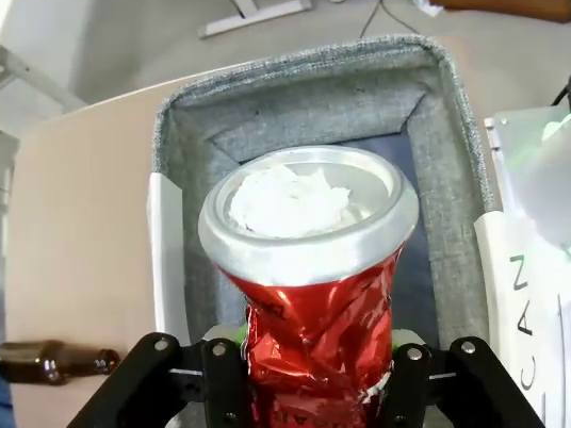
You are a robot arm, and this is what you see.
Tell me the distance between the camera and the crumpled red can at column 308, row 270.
~8.5 cm.
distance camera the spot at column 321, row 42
~136.2 cm.
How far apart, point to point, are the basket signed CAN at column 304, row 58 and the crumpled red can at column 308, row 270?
~21.2 cm.
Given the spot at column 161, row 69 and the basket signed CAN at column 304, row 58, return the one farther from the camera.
The spot at column 161, row 69.
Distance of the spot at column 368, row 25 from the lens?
~132.5 cm.
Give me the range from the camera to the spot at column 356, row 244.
~8.6 cm.
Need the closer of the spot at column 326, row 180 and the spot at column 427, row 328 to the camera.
The spot at column 326, row 180.
